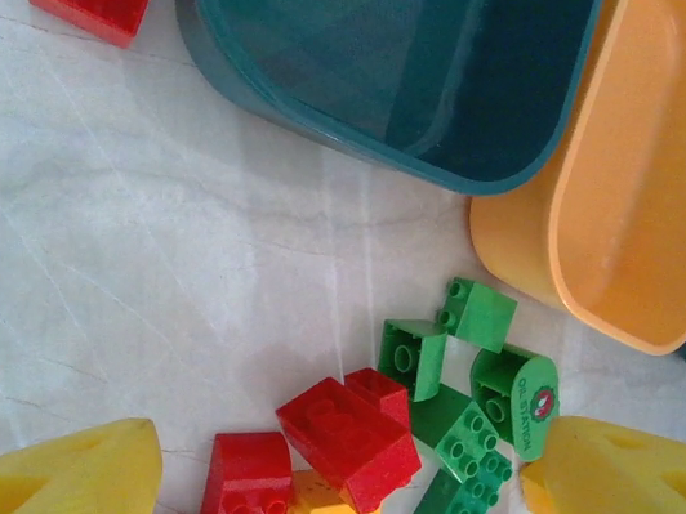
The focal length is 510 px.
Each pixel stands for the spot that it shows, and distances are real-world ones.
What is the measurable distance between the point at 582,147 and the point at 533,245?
5.05 inches

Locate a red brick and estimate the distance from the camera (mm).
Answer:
(344, 429), 208 mm

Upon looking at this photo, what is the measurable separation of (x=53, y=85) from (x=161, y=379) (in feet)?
0.384

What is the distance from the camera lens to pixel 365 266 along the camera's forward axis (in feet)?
0.818

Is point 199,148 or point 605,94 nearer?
point 199,148

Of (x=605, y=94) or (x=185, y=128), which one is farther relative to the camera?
(x=605, y=94)

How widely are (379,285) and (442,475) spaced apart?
12.2 centimetres

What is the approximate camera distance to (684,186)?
0.321m

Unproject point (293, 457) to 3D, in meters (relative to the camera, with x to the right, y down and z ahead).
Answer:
(-0.024, 0.096, 0.243)

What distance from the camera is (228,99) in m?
0.200

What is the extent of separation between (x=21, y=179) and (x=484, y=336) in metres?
0.226

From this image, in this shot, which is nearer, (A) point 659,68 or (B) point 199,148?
(B) point 199,148

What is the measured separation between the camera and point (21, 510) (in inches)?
2.40

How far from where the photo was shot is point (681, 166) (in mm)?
327

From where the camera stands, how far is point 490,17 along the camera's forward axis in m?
0.257

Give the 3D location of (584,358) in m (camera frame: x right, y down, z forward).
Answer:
(0.170, 0.072, 0.353)

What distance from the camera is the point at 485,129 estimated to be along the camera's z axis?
23.6cm

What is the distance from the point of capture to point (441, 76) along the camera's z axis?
25.3cm
